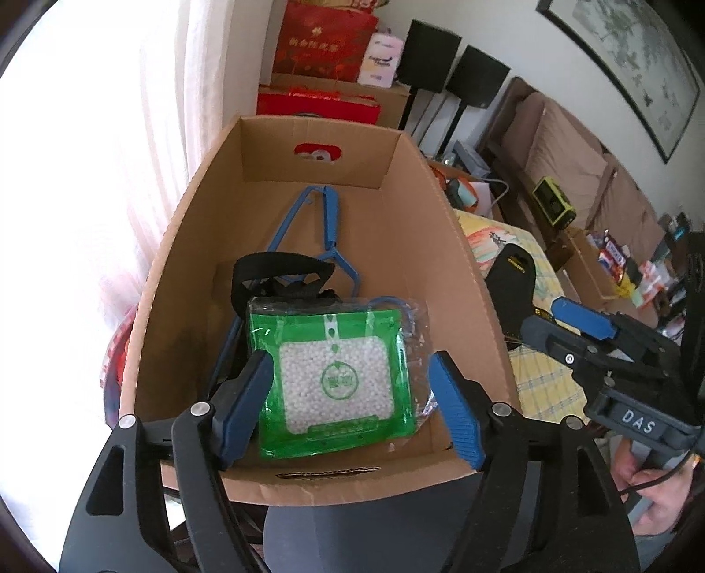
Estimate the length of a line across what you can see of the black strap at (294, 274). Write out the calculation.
Actual span ≈ 9.6 cm
Edges: (231, 290), (334, 264)
Span in the image = √((334 - 231)² + (290 - 264)²) = 106 px
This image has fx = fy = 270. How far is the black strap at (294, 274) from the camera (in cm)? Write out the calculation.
Distance = focal length · actual span / span in the image = 270 · 9.6 / 106 = 24.5 cm
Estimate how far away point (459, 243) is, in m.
0.21
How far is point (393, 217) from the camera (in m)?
0.36
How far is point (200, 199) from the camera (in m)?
0.20
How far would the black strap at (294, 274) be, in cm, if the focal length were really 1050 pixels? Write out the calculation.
Distance = focal length · actual span / span in the image = 1050 · 9.6 / 106 = 95.1 cm
